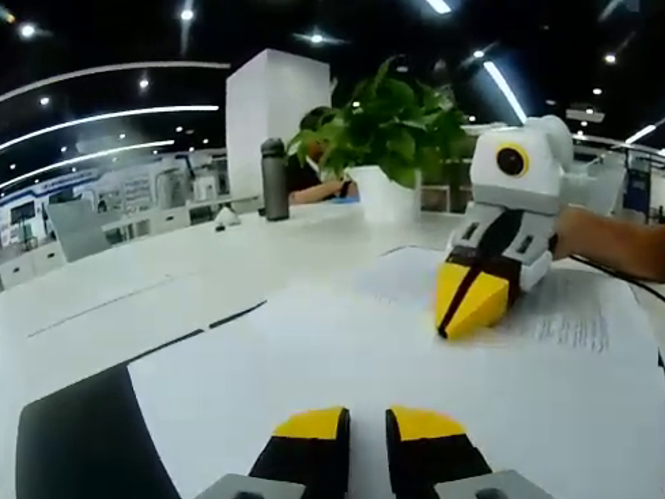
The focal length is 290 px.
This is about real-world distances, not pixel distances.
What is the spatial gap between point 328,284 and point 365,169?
0.379m

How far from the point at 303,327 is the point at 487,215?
0.168 metres

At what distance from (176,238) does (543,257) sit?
766 mm

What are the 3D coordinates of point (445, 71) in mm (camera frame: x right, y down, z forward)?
(651, -1117, 1429)

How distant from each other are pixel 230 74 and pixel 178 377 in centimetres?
451.2

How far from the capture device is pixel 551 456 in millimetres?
66

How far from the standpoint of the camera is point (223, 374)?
0.150 metres

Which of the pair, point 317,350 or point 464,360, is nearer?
point 464,360

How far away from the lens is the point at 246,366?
15.8cm

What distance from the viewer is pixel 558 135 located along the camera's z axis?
0.157m

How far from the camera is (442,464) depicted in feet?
0.181

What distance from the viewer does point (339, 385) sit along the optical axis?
0.137m

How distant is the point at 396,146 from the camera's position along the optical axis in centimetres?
48.7

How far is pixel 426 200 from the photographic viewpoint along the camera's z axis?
73.4 centimetres

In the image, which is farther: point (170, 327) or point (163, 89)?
point (163, 89)

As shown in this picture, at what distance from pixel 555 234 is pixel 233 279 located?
326mm

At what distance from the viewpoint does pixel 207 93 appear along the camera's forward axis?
401.7cm

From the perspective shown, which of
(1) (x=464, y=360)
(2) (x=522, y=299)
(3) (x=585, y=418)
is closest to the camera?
(3) (x=585, y=418)

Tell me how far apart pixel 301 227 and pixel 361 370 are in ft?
1.697

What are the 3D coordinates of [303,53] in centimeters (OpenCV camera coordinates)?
(-45.1, -262.6, 320.8)

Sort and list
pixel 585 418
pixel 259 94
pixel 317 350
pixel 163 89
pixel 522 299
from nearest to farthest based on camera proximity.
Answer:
pixel 585 418, pixel 317 350, pixel 522 299, pixel 259 94, pixel 163 89

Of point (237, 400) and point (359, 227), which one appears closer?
point (237, 400)

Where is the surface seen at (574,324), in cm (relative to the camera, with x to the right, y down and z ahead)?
(18.0, 5.2, 15.3)
